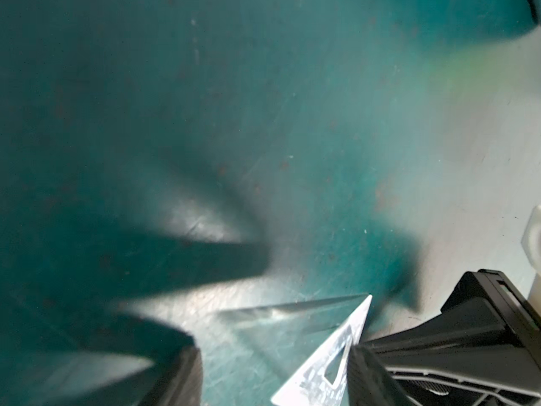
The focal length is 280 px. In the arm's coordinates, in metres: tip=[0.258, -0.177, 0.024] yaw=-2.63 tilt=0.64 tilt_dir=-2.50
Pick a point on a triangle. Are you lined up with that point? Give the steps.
Triangle: pixel (306, 395)
Where the gripper would land, going straight down: (251, 332)
Offset right in the image ≈ 0.032 m
Offset up in the image ≈ -0.060 m
Image right, in the arm's axes = (cos(yaw), sin(yaw)) = (cos(-2.63), sin(-2.63)) = (-0.872, -0.490)
Image up, in the arm's axes = (-sin(yaw), cos(yaw)) = (0.490, -0.872)
Move = offset right × image right + offset up × image up = 0.032 × (-0.872, -0.490) + (-0.060) × (0.490, -0.872) = (-0.057, 0.037) m
New position = tip + move = (0.258, -0.177) + (-0.057, 0.037) = (0.201, -0.140) m
Length of the move = √((-0.057)² + 0.037²) = 0.068 m
Lined up (within 0.02 m)? 0.068 ≥ 0.02, so no
